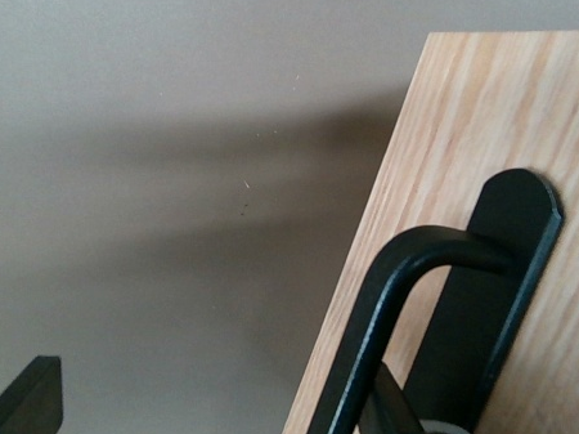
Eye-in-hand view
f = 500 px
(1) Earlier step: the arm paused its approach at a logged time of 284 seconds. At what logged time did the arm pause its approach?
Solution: The arm paused its approach at 284 seconds.
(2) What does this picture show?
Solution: A black handle with a long backplate is mounted on a light wooden panel in front of a plain grey surface, with dark gripper fingers at the bottom edge.
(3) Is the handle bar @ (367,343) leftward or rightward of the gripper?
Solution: right
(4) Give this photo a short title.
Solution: Black handle on wooden panel
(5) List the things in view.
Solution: black handle, wooden panel, plain grey surface, gripper fingers
